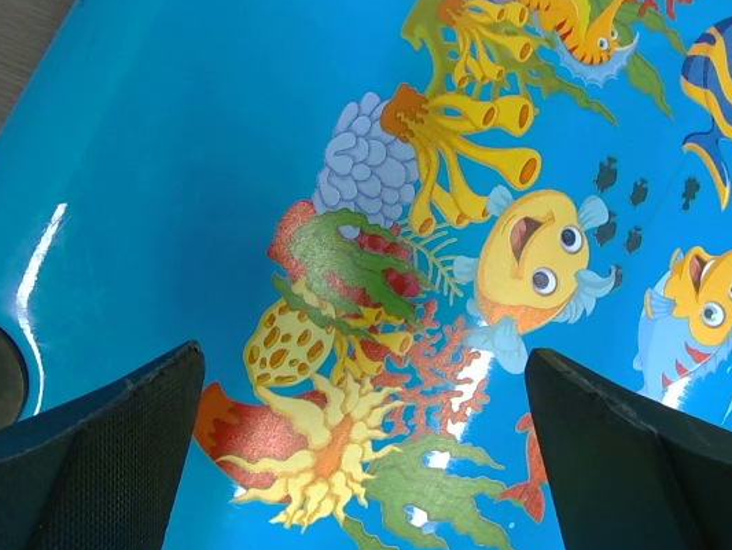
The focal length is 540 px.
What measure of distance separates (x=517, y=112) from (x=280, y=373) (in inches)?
3.99

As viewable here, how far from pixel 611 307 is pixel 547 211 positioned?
4.2cm

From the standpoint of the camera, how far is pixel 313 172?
0.478 ft

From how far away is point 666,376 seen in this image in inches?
7.35

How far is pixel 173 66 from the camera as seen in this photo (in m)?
0.134

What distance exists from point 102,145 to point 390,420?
0.108 meters

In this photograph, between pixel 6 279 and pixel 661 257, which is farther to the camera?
pixel 661 257

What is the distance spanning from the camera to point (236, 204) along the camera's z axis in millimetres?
142

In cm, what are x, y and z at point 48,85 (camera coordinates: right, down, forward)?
(-7.7, -4.6, 13.2)

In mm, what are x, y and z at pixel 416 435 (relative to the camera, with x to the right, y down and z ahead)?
(16, 50, 166)

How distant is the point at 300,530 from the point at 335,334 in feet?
0.201

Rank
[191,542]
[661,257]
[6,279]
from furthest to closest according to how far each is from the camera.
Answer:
[661,257] > [191,542] > [6,279]

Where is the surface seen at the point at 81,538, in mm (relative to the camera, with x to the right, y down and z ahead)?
(-44, 41, 84)

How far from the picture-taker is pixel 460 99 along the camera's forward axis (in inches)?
5.98

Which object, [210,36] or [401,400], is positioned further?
[401,400]

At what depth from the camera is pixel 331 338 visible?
154 millimetres

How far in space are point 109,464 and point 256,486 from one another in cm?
7.0

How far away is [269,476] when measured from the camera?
6.15 inches

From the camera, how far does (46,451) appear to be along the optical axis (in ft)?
0.248

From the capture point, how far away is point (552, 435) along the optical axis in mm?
125

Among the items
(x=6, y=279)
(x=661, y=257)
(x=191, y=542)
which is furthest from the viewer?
(x=661, y=257)

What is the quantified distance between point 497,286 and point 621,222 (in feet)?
0.156
